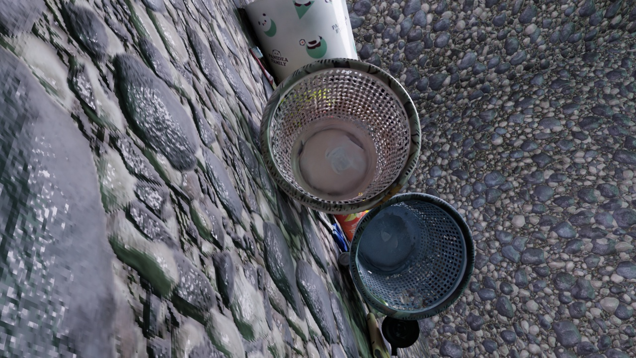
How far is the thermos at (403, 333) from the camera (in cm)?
94.4
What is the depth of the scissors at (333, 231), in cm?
93.1
